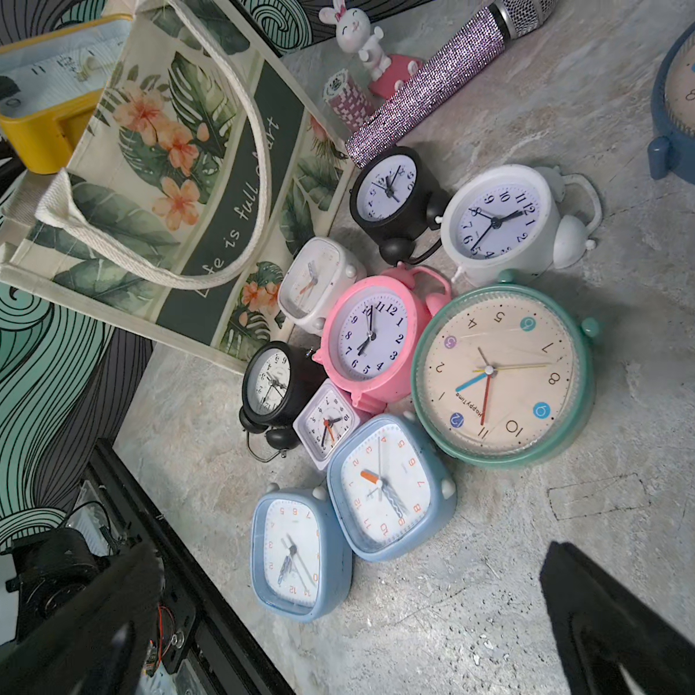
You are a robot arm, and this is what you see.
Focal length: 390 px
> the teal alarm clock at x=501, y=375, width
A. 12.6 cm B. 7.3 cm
A.
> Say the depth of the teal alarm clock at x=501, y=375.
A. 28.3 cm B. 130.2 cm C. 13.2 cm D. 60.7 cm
A.
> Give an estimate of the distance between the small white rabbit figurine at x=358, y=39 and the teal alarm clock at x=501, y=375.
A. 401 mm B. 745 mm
A.
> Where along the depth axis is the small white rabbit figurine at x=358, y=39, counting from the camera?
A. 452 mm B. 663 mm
A.
